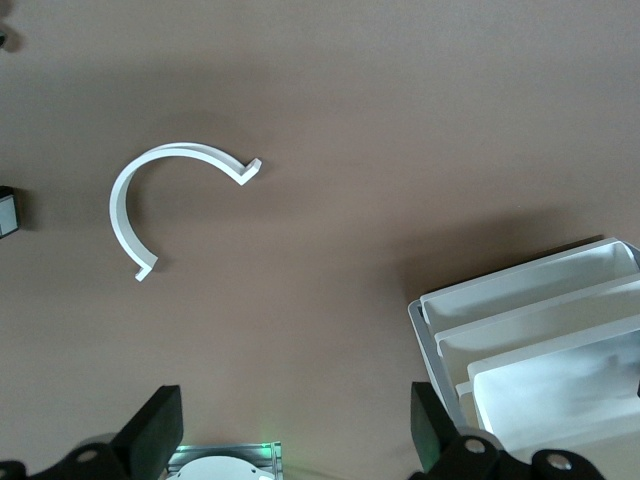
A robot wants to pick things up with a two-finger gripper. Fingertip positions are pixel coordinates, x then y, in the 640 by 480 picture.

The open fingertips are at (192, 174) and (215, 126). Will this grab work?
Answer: Yes

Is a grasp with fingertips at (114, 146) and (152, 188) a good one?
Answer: Yes

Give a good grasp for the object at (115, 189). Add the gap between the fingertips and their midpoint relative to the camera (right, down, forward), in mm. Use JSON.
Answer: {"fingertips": [[122, 154], [147, 175]], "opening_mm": 31, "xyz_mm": [-192, -81, 395]}

